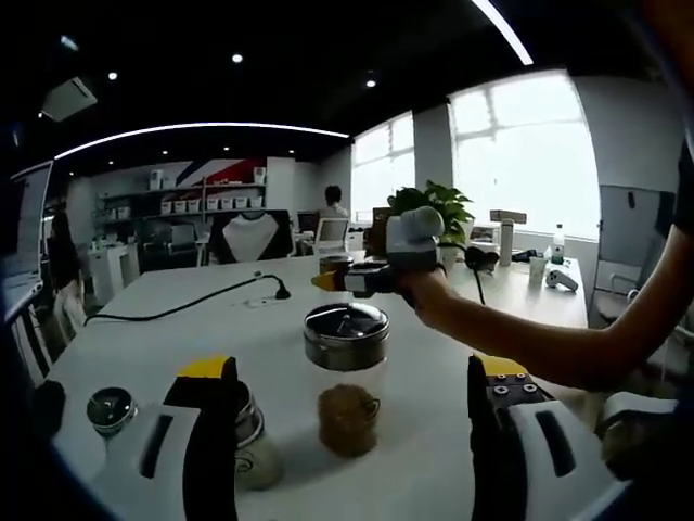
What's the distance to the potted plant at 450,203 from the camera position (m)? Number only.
0.884
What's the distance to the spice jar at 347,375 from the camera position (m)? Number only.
0.122
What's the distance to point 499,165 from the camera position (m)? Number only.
1.979
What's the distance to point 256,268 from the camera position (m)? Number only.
0.867
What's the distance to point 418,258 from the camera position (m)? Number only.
0.266
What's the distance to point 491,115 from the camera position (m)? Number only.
1.893
